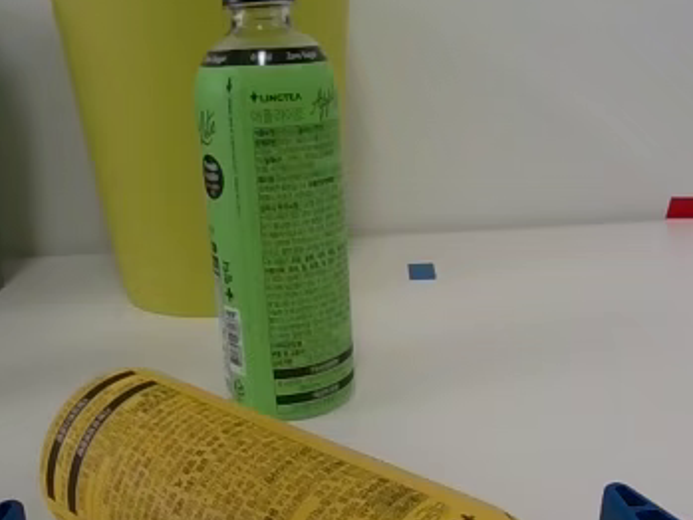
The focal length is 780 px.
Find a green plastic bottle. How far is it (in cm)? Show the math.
Position in the image: (269, 118)
Opposite edges: (206, 188), (342, 179)
Apparent size = √((342 - 206)² + (188 - 179)²) = 136 px
True size ≈ 6.0 cm
Depth = focal length · true size / apparent size = 780 · 6.0 / 136 = 34.4 cm
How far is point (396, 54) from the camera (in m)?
0.62
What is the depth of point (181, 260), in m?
0.50
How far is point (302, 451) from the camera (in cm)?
21.8
